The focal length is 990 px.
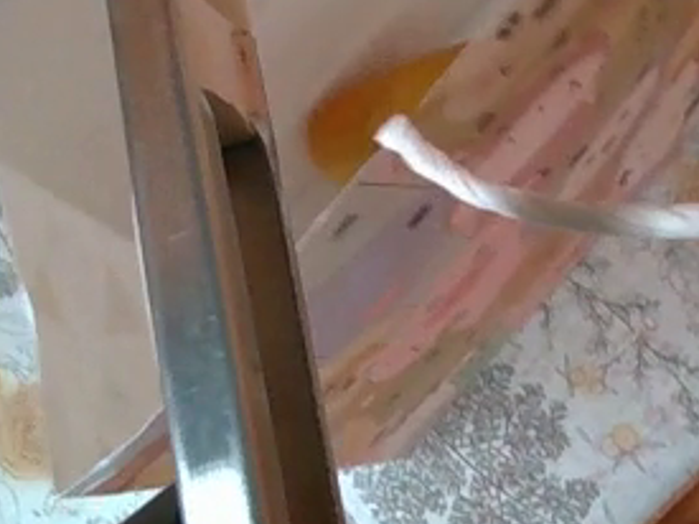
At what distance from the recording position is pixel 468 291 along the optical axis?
0.27 m

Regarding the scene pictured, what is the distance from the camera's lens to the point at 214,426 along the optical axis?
77mm

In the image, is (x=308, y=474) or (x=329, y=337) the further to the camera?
(x=329, y=337)

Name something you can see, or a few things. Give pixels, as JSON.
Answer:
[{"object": "orange-yellow roll", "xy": [369, 105]}]

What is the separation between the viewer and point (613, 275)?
402 millimetres

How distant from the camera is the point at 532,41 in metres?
0.17

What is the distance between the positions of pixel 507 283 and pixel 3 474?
25.2 centimetres

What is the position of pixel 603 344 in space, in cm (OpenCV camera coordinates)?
(10.4, 3.4, 39.7)

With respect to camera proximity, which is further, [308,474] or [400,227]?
[400,227]

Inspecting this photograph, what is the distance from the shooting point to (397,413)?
321mm

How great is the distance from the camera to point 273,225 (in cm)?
9.3

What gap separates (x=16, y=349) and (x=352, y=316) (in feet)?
0.95

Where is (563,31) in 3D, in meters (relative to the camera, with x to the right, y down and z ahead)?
(0.040, -0.043, 0.181)

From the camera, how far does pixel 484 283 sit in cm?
28.6

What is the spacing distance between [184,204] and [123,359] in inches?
3.56

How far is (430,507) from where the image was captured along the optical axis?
1.322 ft
